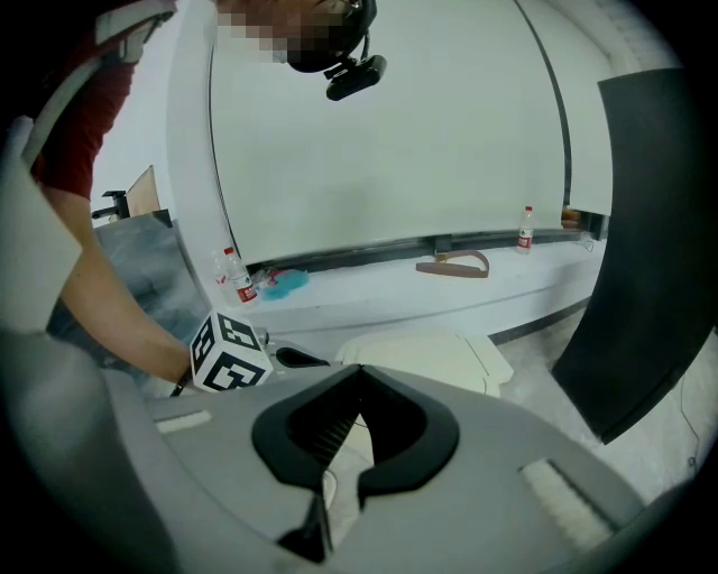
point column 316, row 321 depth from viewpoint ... 547 millimeters
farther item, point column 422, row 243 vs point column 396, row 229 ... point column 422, row 243
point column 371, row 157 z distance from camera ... 504 millimeters
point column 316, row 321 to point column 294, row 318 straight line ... 77 millimeters
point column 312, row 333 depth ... 569 millimeters
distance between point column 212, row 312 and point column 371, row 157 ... 621 millimeters
